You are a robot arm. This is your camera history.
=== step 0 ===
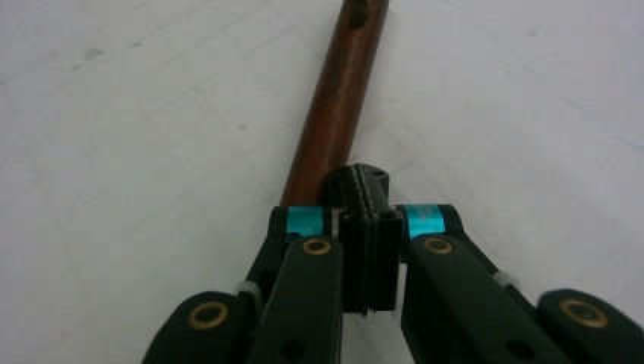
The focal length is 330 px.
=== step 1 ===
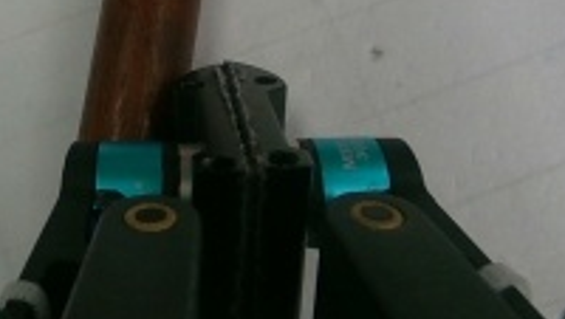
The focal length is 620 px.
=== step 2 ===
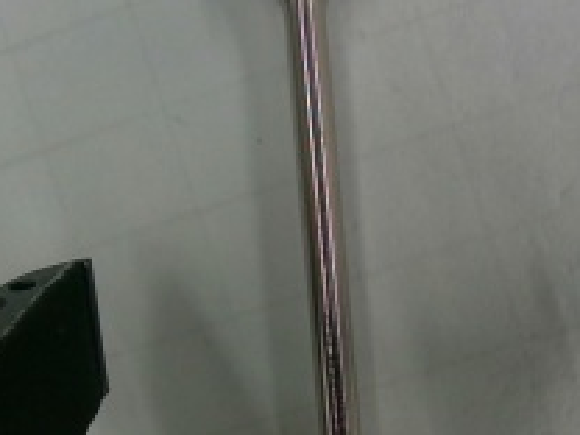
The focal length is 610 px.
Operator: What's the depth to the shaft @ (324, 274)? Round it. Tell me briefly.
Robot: Depth: 10 centimeters.
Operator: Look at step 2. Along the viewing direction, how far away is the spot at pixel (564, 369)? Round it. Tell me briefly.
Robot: That's 10 centimeters.
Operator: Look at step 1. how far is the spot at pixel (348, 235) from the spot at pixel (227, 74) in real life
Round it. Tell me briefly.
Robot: Approximately 4 centimeters.
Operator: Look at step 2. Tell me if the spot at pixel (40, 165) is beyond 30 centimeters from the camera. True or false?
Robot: false
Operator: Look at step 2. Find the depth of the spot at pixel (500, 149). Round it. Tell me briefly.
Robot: The camera is 11 centimeters from the spot at pixel (500, 149).
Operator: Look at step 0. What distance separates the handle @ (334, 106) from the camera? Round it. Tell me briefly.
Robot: The handle @ (334, 106) sits about 9 centimeters away.
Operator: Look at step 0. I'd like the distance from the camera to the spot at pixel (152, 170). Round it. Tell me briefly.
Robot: I'd estimate 12 centimeters.
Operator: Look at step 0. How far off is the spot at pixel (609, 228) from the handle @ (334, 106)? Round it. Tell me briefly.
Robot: Looks like 9 centimeters.
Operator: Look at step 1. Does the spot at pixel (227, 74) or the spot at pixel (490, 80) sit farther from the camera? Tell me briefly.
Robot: The spot at pixel (490, 80) is farther.
